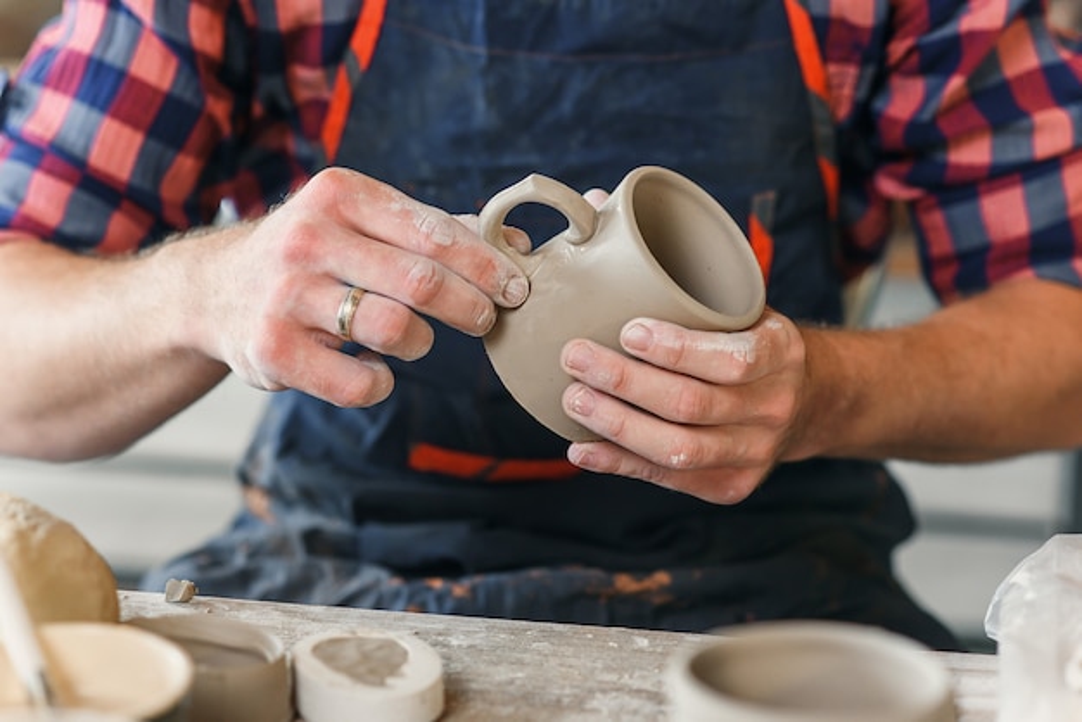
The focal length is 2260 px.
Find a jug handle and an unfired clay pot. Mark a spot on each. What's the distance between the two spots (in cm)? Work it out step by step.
Jug handle: pixel (538, 196), depth ≈ 84.8 cm
Unfired clay pot: pixel (616, 277), depth ≈ 86.4 cm
Difference across the image ≈ 4.2 cm
Depth difference = 86.4 - 84.8 = 1.6 cm
Distance = sqrt(difference across the image^2 + depth difference^2) = sqrt(4.2^2 + 1.6^2) = 4.5 cm
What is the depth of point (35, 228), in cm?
111.3
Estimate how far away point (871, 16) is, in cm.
112.8
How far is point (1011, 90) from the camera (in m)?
1.151
